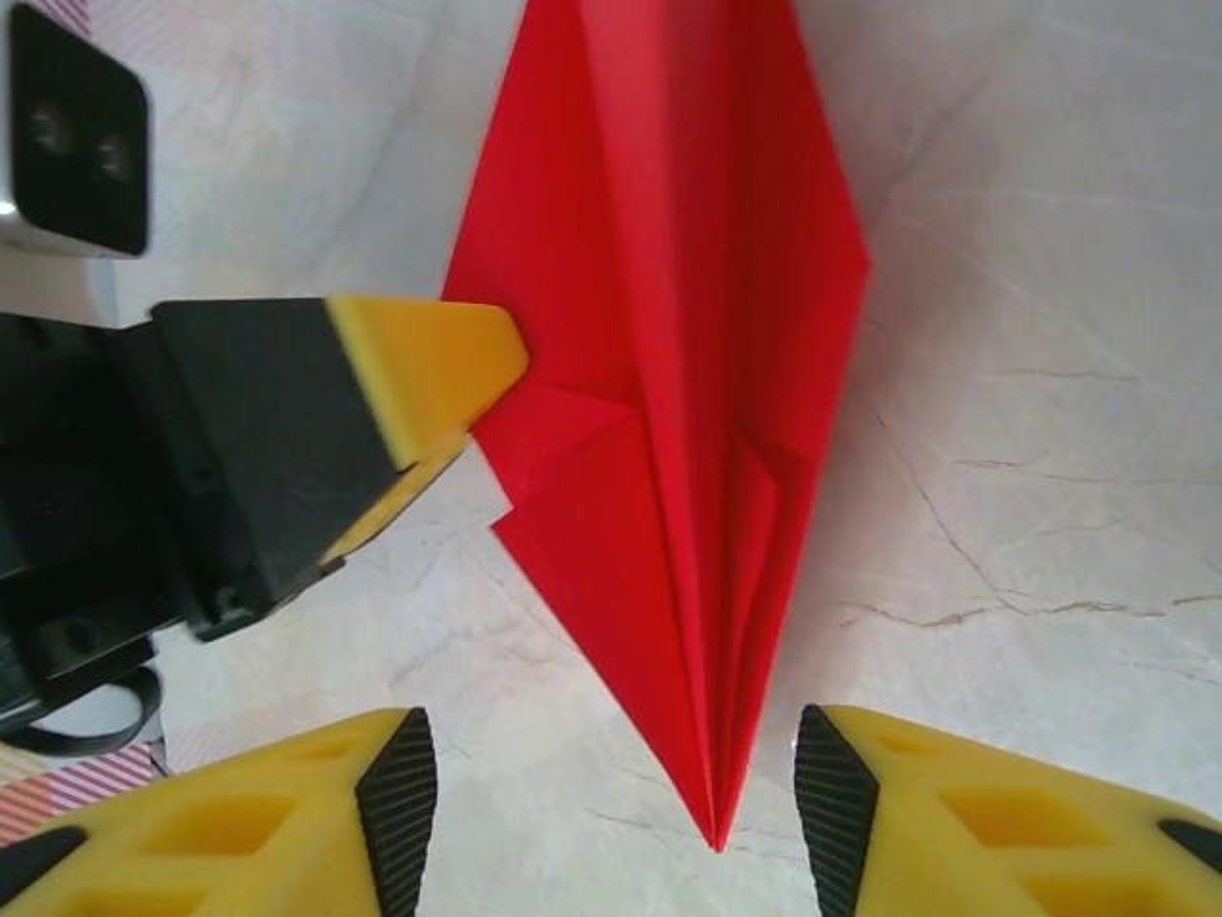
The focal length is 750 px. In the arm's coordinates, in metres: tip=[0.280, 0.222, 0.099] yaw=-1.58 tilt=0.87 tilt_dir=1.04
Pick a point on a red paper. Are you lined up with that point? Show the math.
Red paper: at (659, 224)
Going straight down, the gripper lands at: (914, 609)
Error right in the image ≈ -0.027 m
Error up in the image ≈ 0.075 m
Image right, in the arm's axes = (cos(yaw), sin(yaw)) = (cos(-1.58), sin(-1.58)) = (-0.009, -1.000)
Image up, in the arm's axes = (-sin(yaw), cos(yaw)) = (1.000, -0.009)
Move = error right * image right + error up * image up = -0.027 * (-0.009, -1.000) + 0.075 * (1.000, -0.009) = (0.075, 0.026) m
Target = tip + move = (0.280, 0.222) + (0.075, 0.026) = (0.355, 0.248) m
Distance to move = sqrt(0.075^2 + 0.026^2) = 0.079 m
Lined up (within 0.02 m)? 0.079 >= 0.02, so no
